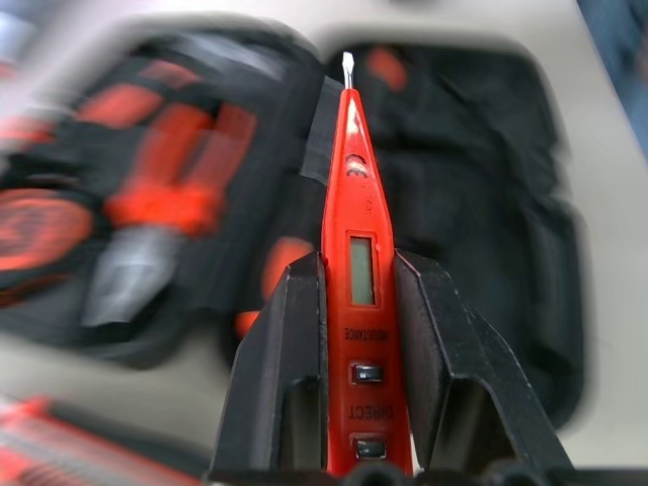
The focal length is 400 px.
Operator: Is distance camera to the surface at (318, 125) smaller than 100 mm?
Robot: no
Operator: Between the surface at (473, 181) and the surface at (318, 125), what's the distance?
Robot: roughly 89 mm
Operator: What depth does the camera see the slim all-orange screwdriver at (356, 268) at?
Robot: roughly 87 mm
